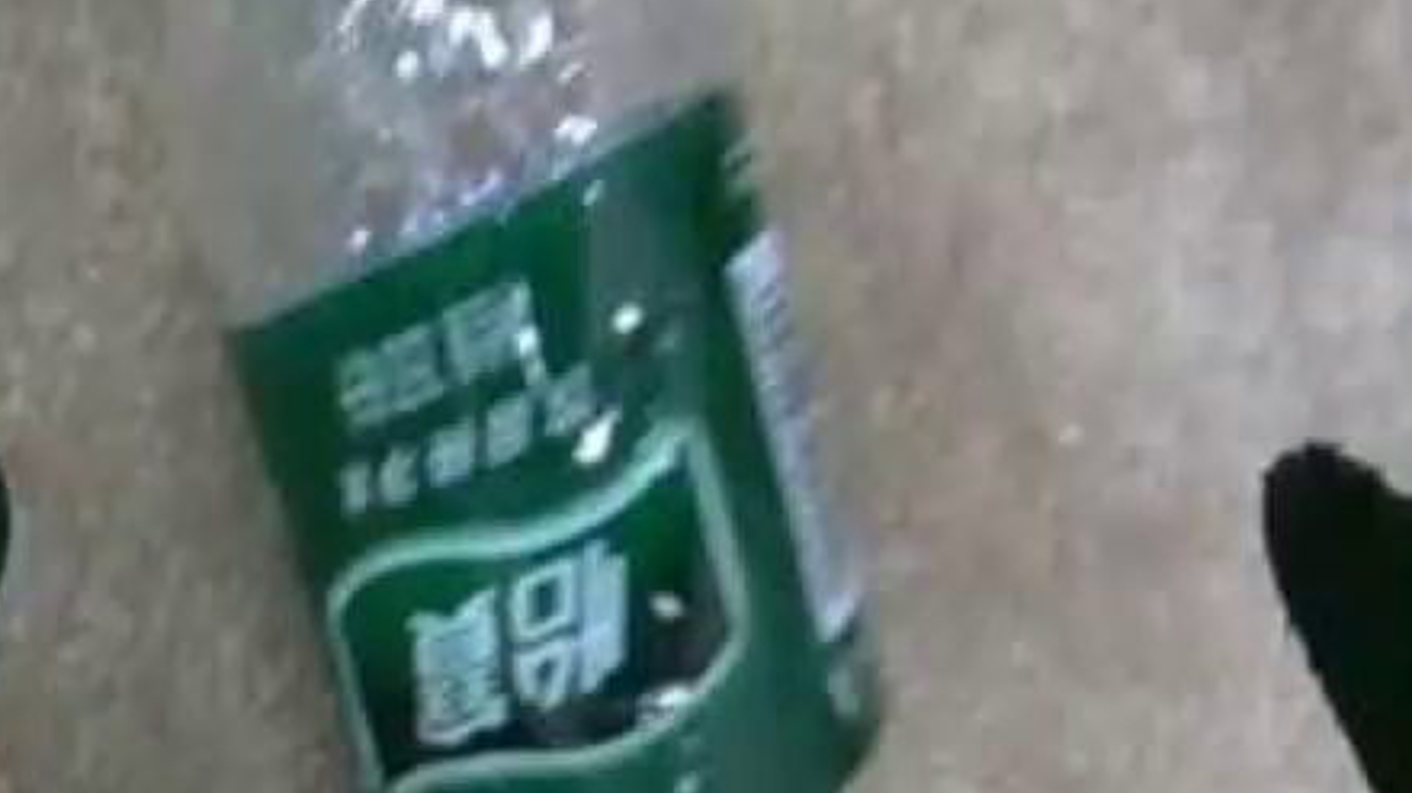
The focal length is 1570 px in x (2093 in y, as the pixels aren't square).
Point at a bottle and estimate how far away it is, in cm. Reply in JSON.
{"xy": [492, 252], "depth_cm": 14.6}
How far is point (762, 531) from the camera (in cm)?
15.5
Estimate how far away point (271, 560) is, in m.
0.202
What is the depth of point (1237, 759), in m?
0.265
